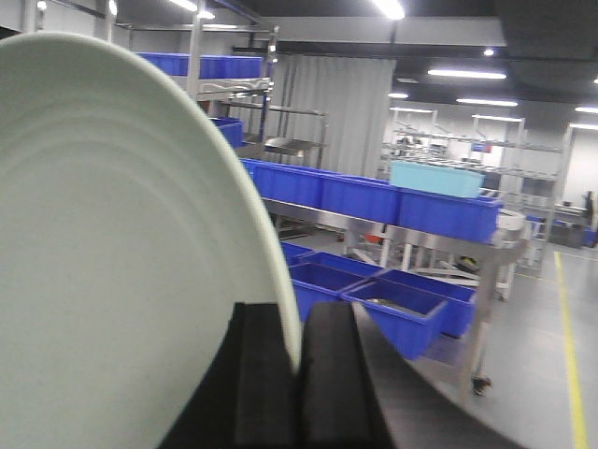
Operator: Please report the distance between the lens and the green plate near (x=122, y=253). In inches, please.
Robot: 6.4
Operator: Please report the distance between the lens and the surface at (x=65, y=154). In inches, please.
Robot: 6.9
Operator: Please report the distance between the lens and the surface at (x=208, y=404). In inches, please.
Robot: 3.1
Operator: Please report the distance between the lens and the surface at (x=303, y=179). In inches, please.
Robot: 79.8
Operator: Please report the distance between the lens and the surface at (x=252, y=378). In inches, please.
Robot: 3.3
